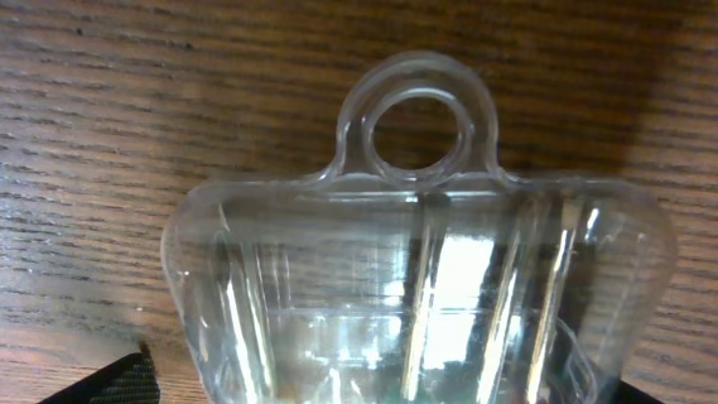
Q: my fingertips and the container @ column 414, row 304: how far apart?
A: Roughly 25 millimetres.
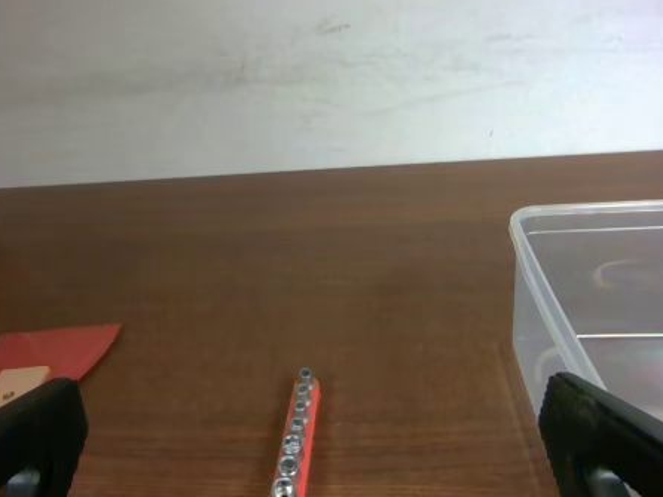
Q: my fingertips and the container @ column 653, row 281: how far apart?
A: Roughly 308 millimetres.
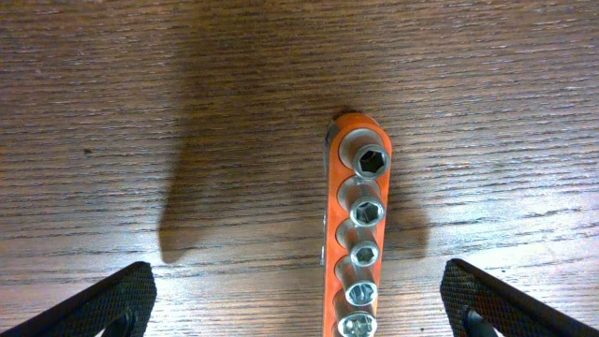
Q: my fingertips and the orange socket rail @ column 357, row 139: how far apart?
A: Roughly 49 millimetres.
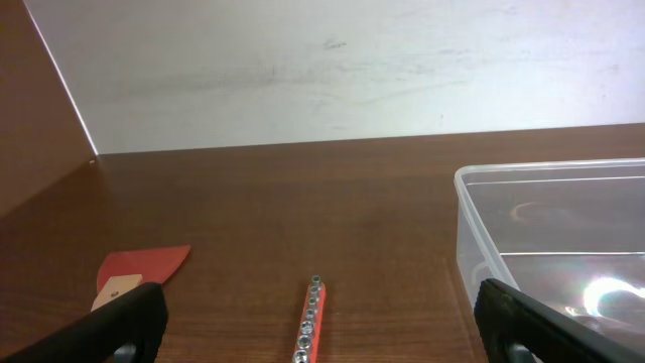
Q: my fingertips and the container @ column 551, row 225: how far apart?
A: Roughly 314 millimetres.
